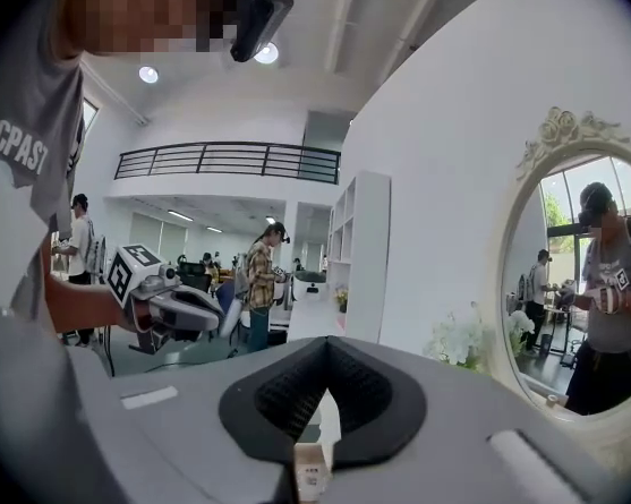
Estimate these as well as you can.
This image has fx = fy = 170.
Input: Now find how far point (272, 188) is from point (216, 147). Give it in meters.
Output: Approx. 1.50 m.
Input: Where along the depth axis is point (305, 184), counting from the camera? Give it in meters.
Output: Approx. 3.15 m.
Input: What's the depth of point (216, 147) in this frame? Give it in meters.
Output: Approx. 2.93 m.
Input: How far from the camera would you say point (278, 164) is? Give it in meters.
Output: Approx. 3.19 m.
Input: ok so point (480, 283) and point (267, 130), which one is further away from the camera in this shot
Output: Point (267, 130).
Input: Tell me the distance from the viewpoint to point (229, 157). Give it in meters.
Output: Approx. 2.99 m.
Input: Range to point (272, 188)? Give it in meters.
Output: Approx. 3.09 m.
